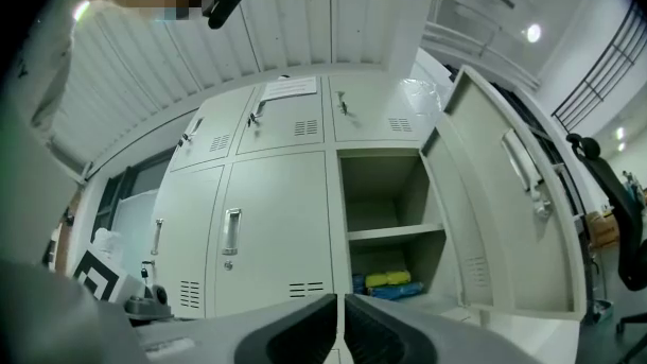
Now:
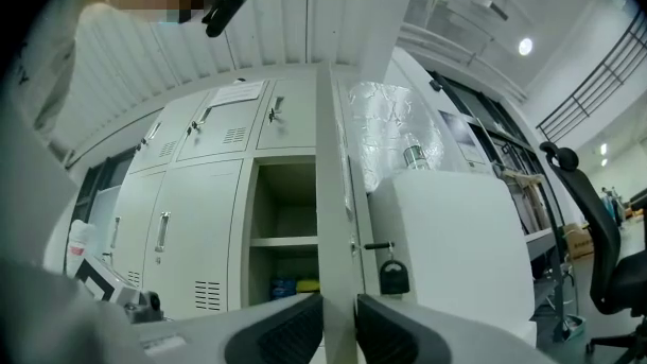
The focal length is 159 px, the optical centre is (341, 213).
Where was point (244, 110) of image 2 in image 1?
[307, 104]
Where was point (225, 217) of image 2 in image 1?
[319, 210]
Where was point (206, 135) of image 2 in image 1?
[268, 128]
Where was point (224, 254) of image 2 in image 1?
[325, 250]
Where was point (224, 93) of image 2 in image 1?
[274, 88]
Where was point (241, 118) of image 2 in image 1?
[306, 111]
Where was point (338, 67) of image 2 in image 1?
[365, 66]
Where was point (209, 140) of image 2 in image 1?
[275, 132]
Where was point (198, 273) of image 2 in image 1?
[292, 274]
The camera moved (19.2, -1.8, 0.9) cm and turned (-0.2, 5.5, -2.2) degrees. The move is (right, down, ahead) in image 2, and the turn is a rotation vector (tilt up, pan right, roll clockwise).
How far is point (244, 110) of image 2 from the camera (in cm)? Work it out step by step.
Same point in image 1: (307, 104)
Lens distortion: too large to triangulate
Depth by eye ≈ 45.7 cm
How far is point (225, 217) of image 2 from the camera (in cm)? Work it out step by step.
Same point in image 1: (319, 210)
Lens distortion: too large to triangulate
Depth by eye ≈ 32.8 cm
